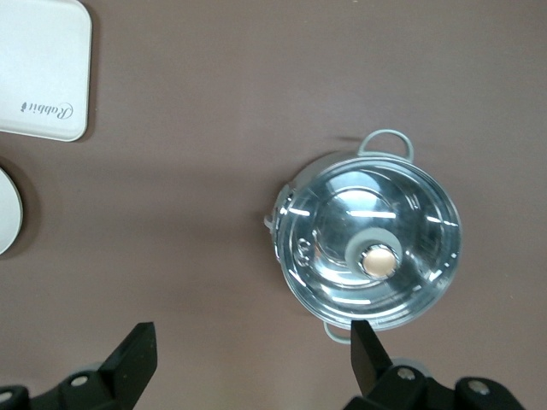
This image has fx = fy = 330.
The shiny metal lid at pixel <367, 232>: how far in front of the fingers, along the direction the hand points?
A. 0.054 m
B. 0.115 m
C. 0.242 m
C.

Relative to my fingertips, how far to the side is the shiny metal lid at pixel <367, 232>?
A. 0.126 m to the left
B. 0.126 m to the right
B.

